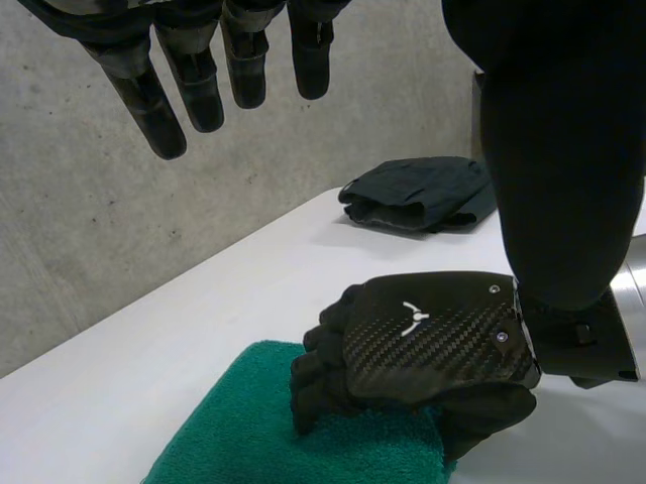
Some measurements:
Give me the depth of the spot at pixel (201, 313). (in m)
0.57 m
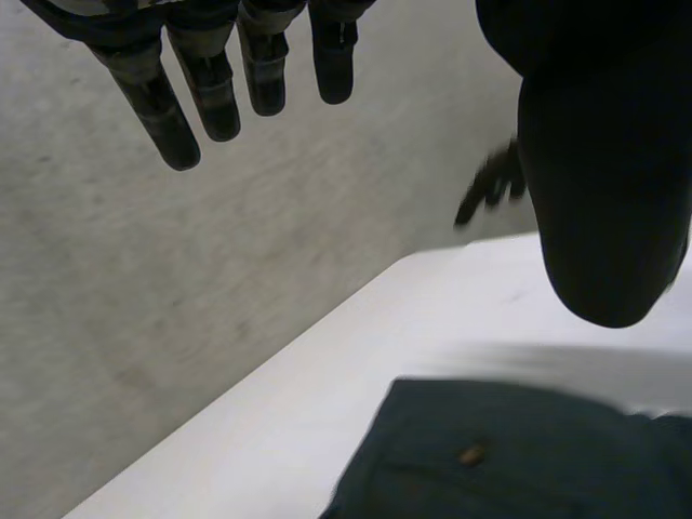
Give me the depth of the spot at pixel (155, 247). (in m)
0.65 m
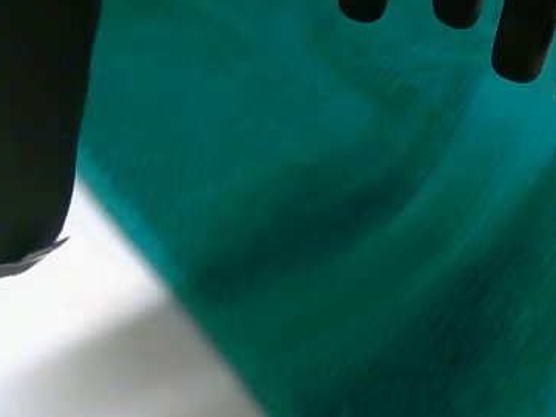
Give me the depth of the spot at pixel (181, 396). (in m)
0.17 m
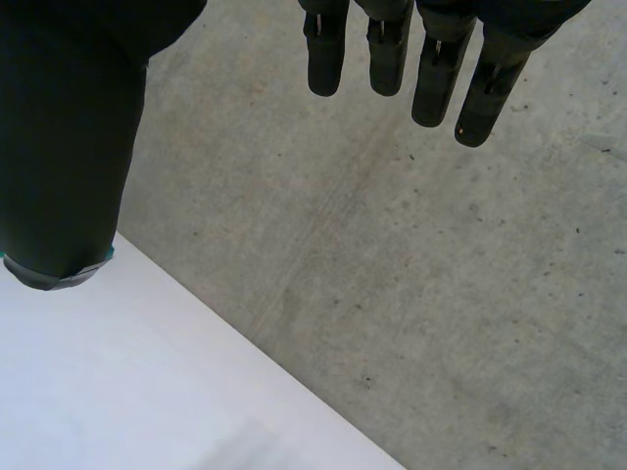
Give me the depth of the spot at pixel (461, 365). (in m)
0.59 m
